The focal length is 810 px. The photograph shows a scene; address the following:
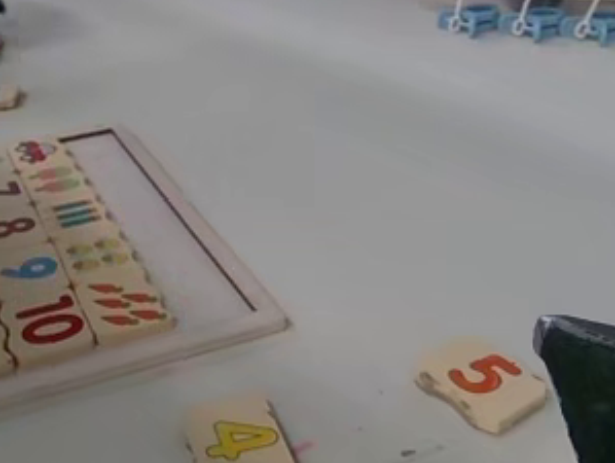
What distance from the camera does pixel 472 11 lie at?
1.835 feet

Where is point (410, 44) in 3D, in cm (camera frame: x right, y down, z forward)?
(6.4, -12.0, 54.3)

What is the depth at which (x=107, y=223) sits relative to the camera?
1.081 ft

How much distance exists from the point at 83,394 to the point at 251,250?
0.100 meters

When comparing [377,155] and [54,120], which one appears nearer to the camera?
[377,155]

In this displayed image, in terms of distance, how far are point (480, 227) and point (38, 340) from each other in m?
0.181

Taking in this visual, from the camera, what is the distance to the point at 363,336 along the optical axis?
0.273m

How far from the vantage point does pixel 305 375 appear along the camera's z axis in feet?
0.834

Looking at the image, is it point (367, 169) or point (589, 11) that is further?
point (589, 11)

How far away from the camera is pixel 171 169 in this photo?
37.9 centimetres

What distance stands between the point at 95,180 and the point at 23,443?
6.68 inches

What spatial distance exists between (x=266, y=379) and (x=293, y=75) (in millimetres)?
276

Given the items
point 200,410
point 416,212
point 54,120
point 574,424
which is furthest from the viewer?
point 54,120

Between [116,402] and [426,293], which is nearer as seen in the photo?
[116,402]

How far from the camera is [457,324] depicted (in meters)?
0.281

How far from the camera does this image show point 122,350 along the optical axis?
26.0 cm

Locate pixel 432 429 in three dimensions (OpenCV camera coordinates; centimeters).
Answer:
(3.6, 5.8, 23.7)

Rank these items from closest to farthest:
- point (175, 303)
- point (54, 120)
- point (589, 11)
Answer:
point (175, 303) < point (54, 120) < point (589, 11)

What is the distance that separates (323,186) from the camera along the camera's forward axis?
36.6 centimetres

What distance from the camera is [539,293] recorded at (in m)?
0.297

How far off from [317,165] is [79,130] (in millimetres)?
132

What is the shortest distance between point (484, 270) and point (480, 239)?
0.88 inches

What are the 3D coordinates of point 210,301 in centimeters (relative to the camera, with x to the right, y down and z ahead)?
(-3.5, 2.5, 28.7)
